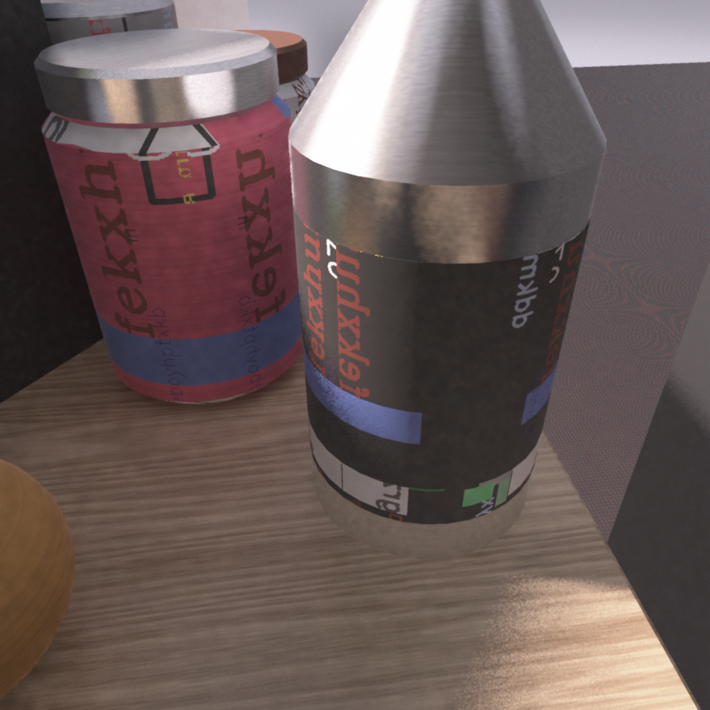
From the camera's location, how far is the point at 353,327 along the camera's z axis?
0.442 feet

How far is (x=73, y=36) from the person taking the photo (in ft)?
0.70

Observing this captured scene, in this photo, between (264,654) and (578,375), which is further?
(578,375)

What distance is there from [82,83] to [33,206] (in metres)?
0.07

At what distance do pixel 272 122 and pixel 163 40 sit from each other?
0.154 feet

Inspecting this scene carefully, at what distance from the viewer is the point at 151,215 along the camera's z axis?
0.18 meters

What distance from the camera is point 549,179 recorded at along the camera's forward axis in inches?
4.43

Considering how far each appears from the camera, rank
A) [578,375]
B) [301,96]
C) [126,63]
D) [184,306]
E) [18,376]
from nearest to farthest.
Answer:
1. [126,63]
2. [184,306]
3. [18,376]
4. [301,96]
5. [578,375]

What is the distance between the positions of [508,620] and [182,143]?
0.15 metres

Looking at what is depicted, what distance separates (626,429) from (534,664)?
1382mm

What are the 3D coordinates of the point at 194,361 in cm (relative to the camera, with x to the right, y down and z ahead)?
(-5.4, 0.2, 20.9)

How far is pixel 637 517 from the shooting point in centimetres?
72.8

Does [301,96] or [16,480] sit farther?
[301,96]

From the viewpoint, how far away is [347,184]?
0.12m

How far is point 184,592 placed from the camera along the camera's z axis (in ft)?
0.54

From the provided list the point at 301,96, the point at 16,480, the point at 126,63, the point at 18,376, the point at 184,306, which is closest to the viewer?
the point at 16,480

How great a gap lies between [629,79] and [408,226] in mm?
4879

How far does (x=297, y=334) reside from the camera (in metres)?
0.23

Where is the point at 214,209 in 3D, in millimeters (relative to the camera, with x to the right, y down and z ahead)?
(-41, -43, 181)

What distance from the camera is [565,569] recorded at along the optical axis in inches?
6.67

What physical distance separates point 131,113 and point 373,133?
8.4cm

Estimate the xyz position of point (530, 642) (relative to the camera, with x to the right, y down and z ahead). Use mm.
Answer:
(43, 71, 153)

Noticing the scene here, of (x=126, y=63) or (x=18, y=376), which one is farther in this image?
(x=18, y=376)
